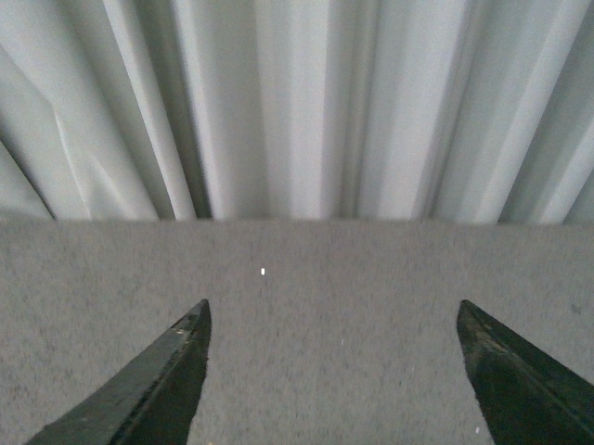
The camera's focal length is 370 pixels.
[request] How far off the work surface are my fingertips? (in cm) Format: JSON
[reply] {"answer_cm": 24.6}
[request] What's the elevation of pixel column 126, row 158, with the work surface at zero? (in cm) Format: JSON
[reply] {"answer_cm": 9.6}
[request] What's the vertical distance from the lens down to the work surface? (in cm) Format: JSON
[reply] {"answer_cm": 32.7}
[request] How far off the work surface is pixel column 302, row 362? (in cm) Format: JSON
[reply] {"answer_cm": 0.0}
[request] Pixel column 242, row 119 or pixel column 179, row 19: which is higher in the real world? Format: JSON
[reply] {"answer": "pixel column 179, row 19"}
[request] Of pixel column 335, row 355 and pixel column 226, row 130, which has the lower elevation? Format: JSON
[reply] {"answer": "pixel column 335, row 355"}
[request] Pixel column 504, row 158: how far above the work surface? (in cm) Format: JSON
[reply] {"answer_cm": 9.7}
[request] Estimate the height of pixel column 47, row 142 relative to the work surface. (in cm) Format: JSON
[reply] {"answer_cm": 11.5}
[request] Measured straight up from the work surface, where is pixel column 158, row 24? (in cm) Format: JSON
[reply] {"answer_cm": 24.7}
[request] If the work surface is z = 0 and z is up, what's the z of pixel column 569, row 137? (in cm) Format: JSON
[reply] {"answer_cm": 11.8}
